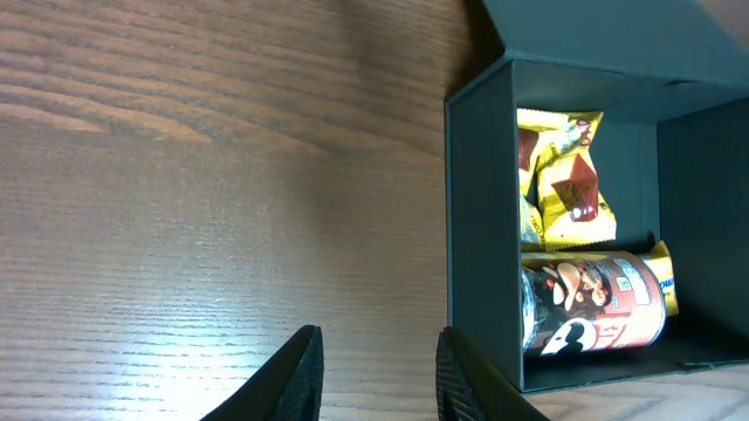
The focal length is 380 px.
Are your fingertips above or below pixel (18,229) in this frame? In the frame, the fingertips are below pixel (18,229).
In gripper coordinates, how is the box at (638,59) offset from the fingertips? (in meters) Go 0.16 m right, 0.05 m up and 0.18 m forward.
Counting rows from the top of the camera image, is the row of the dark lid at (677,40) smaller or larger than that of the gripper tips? The row number is smaller for the dark lid at (677,40).
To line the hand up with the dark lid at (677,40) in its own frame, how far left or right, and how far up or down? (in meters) You'd move 0.20 m right and 0.06 m up.
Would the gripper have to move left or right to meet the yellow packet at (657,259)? The yellow packet at (657,259)? right.
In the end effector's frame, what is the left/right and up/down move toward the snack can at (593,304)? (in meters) You'd move 0.13 m right and 0.07 m down.
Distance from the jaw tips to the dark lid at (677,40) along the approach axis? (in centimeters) 21 cm from the fingertips.
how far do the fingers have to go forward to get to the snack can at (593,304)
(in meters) Still 0.10 m.
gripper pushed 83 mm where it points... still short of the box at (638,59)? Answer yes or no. yes
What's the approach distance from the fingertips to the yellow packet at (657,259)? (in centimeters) Around 17 cm to go.
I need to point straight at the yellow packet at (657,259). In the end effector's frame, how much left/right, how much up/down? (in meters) It's 0.21 m right and 0.09 m down.
